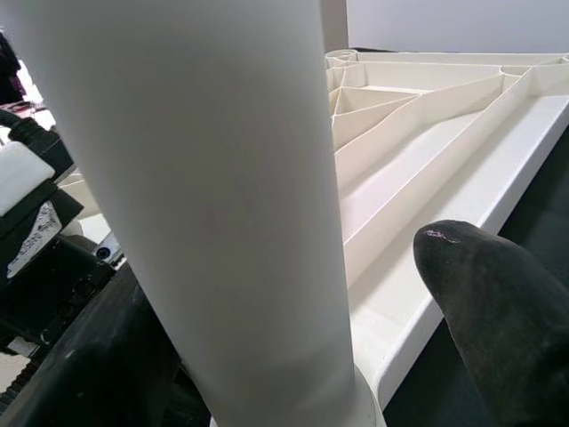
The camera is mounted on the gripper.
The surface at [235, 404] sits 0.067 meters from the camera.
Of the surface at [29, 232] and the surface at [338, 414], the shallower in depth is the surface at [338, 414].
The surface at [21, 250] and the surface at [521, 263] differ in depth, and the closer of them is the surface at [521, 263].
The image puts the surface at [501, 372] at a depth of 0.065 meters.
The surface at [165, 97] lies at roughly 0.046 meters from the camera.
